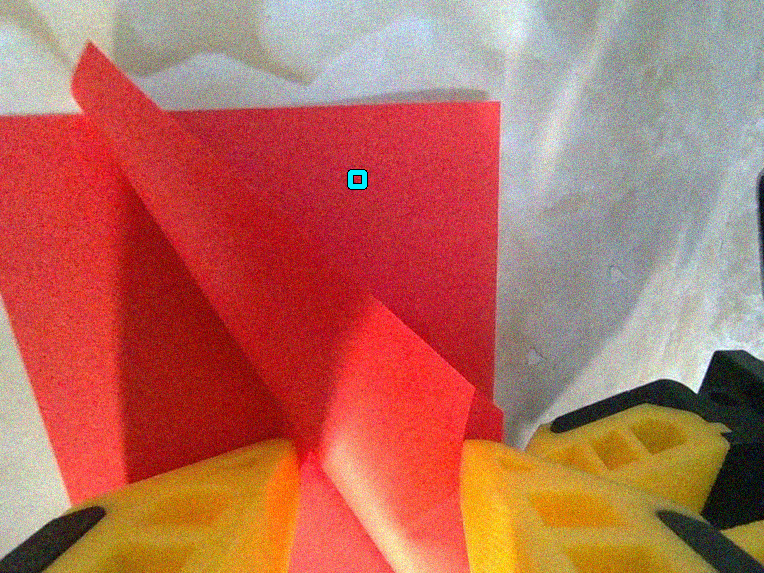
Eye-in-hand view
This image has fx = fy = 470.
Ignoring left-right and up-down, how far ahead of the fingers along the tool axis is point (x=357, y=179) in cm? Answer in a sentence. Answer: The axial distance from the jaws to point (x=357, y=179) is 2.2 cm.
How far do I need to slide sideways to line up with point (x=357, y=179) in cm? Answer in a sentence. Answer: Centering the tool tip on point (x=357, y=179) calls for a sideways translation of 0.4 cm left.
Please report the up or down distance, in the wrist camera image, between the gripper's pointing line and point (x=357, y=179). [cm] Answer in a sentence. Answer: For the arm to point straight at point (x=357, y=179), its up/down shift in the gripper's own frame is 5.1 cm up.
